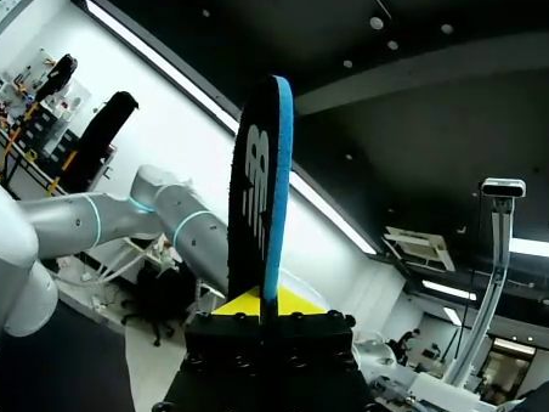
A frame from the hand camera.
The range from the camera to the spot at pixel (230, 43) is 2.73 metres.
The spot at pixel (326, 137) sits 3.55 metres from the camera.
The camera's distance to the spot at pixel (350, 289) is greater than its distance to the spot at pixel (128, 276) by 1.93 metres.
From the lens, the spot at pixel (233, 107) is about 2.92 metres away.
The actual distance between the spot at pixel (327, 263) and the spot at pixel (350, 289) is close to 0.93 metres.
From the viewpoint of this photo, the spot at pixel (327, 263) is 4.25 metres away.
Looking through the camera, the spot at pixel (426, 293) is about 4.68 metres away.
